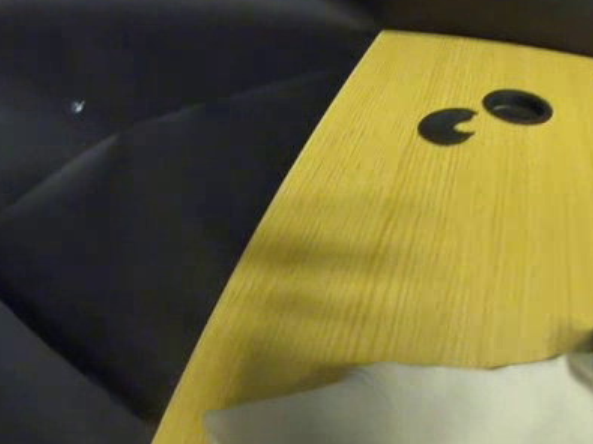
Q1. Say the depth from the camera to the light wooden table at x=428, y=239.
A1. The depth is 24.7 cm.

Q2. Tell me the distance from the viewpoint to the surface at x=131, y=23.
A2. It's roughly 39.6 cm from the lens.

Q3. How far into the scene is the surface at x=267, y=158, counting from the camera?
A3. Roughly 49.8 cm from the viewpoint.

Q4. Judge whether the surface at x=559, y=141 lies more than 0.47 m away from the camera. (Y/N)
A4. N.

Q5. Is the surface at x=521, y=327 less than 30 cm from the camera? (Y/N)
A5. Y.

